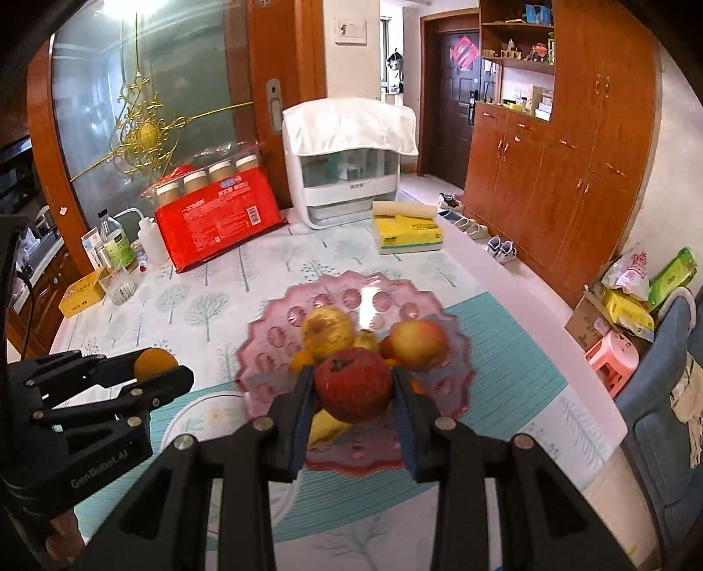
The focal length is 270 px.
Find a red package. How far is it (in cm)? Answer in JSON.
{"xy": [235, 209], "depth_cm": 54.3}
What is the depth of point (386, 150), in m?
0.55
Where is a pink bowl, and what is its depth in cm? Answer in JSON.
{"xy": [377, 302], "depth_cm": 39.3}
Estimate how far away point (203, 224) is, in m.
0.51
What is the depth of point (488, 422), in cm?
28.9
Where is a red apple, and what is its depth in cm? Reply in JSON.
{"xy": [352, 383], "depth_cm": 10.1}
